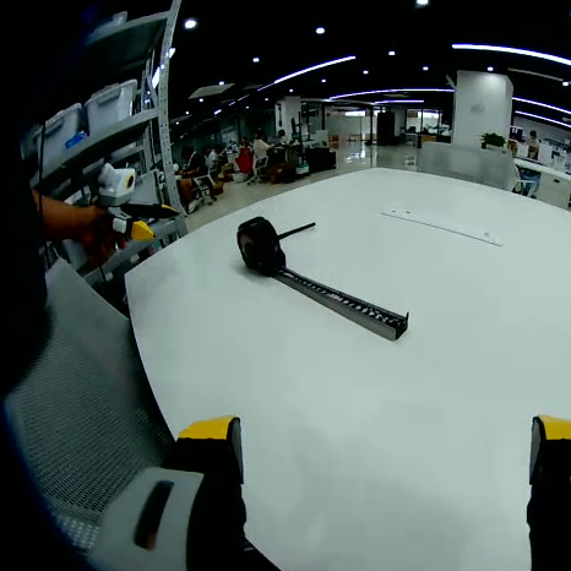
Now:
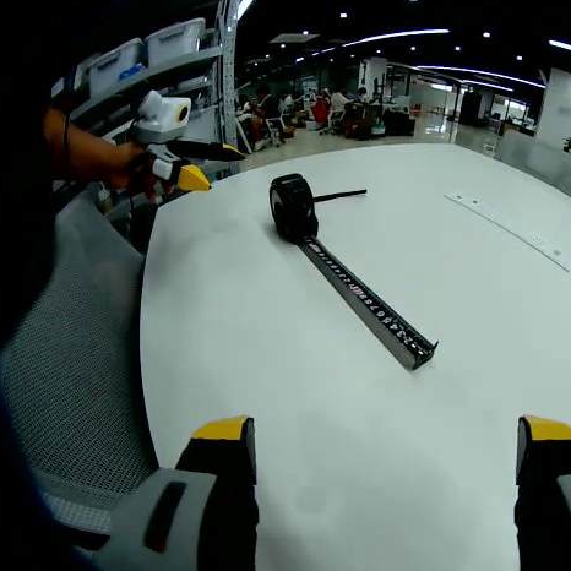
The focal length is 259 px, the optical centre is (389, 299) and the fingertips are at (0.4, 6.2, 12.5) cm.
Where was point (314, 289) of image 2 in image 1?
[295, 305]
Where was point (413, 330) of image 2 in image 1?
[387, 311]
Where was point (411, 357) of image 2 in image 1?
[392, 330]
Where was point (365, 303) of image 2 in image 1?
[344, 303]
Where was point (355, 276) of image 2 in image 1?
[329, 287]
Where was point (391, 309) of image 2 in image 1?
[365, 302]
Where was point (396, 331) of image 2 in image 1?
[374, 316]
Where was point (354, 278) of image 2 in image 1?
[328, 289]
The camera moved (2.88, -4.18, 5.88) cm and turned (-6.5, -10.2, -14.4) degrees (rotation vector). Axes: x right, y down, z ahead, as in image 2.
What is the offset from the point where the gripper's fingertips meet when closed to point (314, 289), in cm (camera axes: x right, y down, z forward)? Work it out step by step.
In image 1: (295, 305)
Lens distortion: small
With the camera's turn undone = (295, 305) rotated by (6.5, 10.2, 14.4) degrees = (349, 259)
Shift in x = 349 - 314 = 35 px
Pixels from centre = 349 - 389 = -40 px
Depth = (focal length * move right - pixels from centre * move ahead) / shift = (259 * 2.88 - (-40) * 5.88) / 35 = (745.92 - (-235.2)) / 35 = 981.12 / 35 = 28.0 cm
Right of the camera: about -8.3 cm
Down from the camera: about -1.0 cm
Offset = (right, down, depth) - fingertips = (-8.3, -1.0, 28.0) - (0.4, 6.2, 12.5) = (-8.7, -7.2, 15.5) cm
Between the fingers? no
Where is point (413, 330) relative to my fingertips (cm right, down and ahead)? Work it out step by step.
In image 1: (387, 311)
Lens distortion: small
With the camera's turn undone = (387, 311) rotated by (6.5, 10.2, 14.4) degrees = (434, 287)
Shift in y = 287 - 330 = -43 px
Pixels from centre = 287 - 299 = -12 px
Depth = (focal length * move down - pixels from centre * move ahead) / shift = (259 * (-4.18) - (-12) * 5.88) / (-43) = (-1082.62 - (-70.56)) / (-43) = -1012.06 / (-43) = 23.5 cm
Right of the camera = (x - centre x) * depth / focal length = (413 - 389) * 23.5 / 259 = 2.2 cm
Down from the camera = (y - centre y) * depth / focal length = (330 - 299) * 23.5 / 259 = 2.8 cm
Offset = (right, down, depth) - fingertips = (2.2, 2.8, 23.5) - (0.4, 6.2, 12.5) = (1.8, -3.4, 11.0) cm
Between the fingers? no
